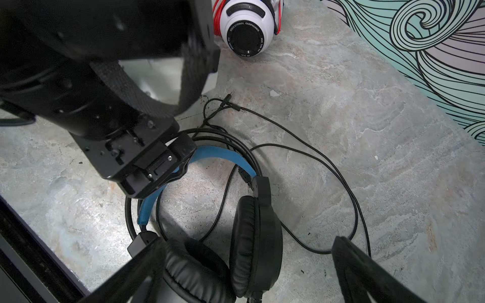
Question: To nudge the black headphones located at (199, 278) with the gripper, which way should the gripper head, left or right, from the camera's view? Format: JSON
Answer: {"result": "left"}

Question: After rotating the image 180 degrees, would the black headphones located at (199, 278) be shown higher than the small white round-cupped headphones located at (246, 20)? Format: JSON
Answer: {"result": "yes"}

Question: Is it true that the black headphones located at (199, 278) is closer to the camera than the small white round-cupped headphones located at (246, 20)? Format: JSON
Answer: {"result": "yes"}

